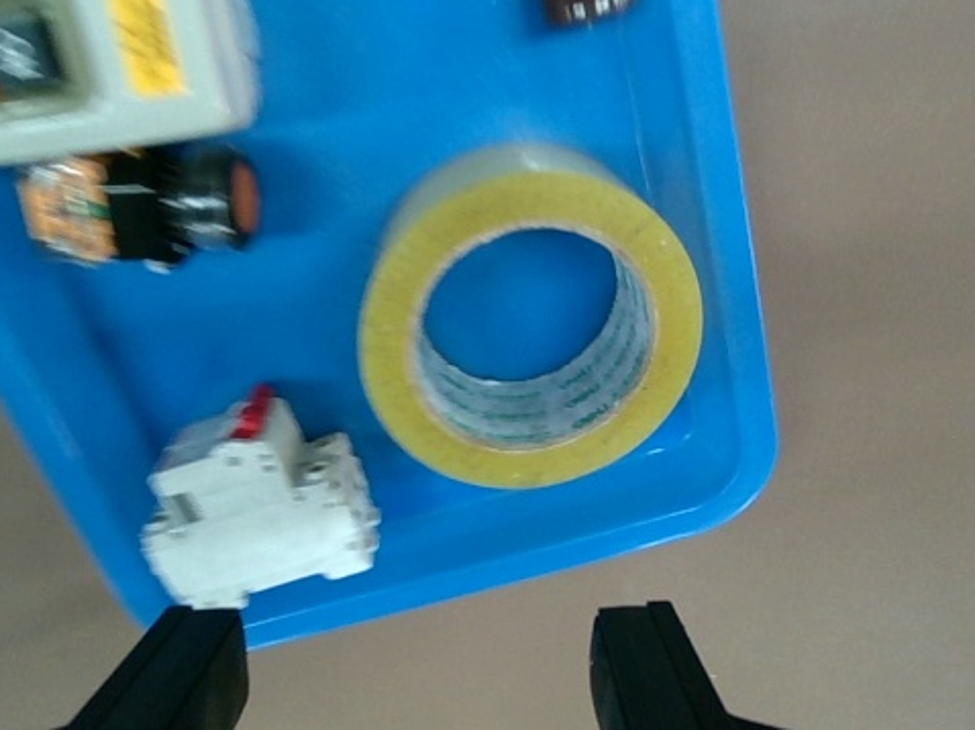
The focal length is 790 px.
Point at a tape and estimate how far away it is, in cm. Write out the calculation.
Position in the image: (541, 431)
Edges: (376, 269), (690, 373)
Apparent size = √((690 − 376)² + (373 − 269)²) = 331 px
Real size ≈ 10.8 cm
Distance = focal length × real size ÷ apparent size = 790 × 10.8 ÷ 331 = 25.8 cm
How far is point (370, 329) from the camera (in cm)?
24.3
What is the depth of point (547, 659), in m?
0.36
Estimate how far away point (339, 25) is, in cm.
24.8
